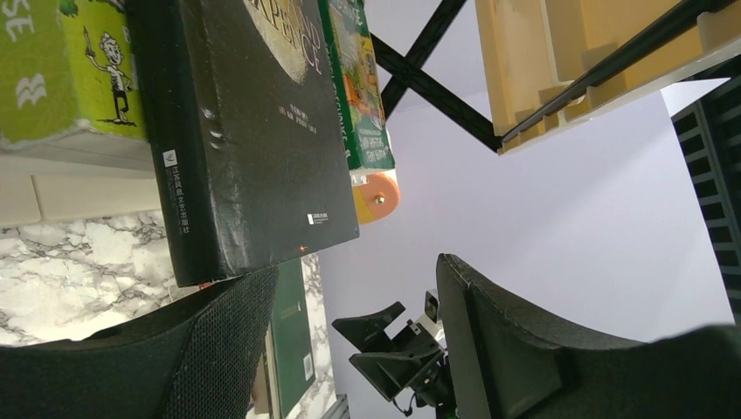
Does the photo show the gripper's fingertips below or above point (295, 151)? below
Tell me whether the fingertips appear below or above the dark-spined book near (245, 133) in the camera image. below
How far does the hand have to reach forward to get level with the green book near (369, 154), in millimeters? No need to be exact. about 173 mm
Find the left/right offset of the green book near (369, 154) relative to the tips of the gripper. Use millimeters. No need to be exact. 4 mm to the right
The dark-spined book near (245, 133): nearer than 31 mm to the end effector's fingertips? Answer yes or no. no
